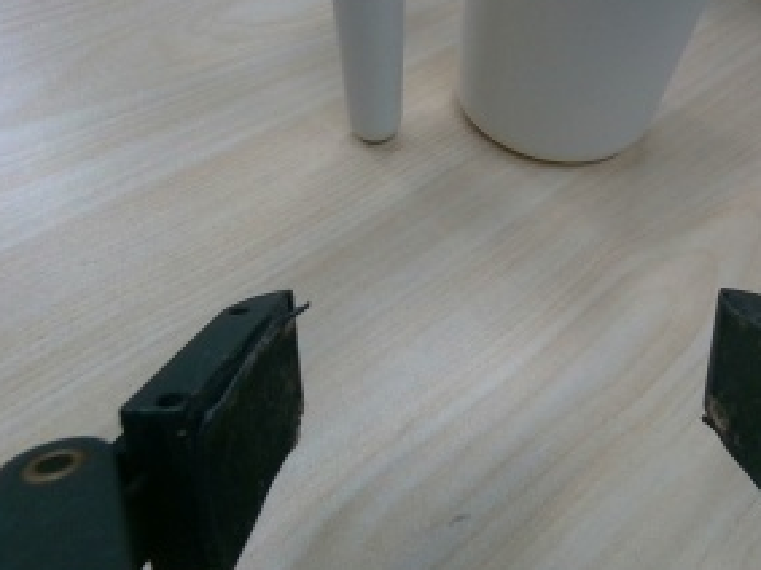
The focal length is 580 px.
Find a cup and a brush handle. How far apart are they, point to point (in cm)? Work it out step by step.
Cup: at (584, 55), depth ~ 16.1 cm
Brush handle: at (369, 41), depth ~ 15.9 cm
Offset in the image plane ~ 5.9 cm
Depth offset = 16.1 - 15.9 = 0.2 cm
Total distance = sqrt(offset in the image plane**2 + depth offset**2) = sqrt(5.9**2 + 0.2**2) = 5.9 cm
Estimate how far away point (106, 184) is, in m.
0.17
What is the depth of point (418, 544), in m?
0.12
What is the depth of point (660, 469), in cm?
13.2
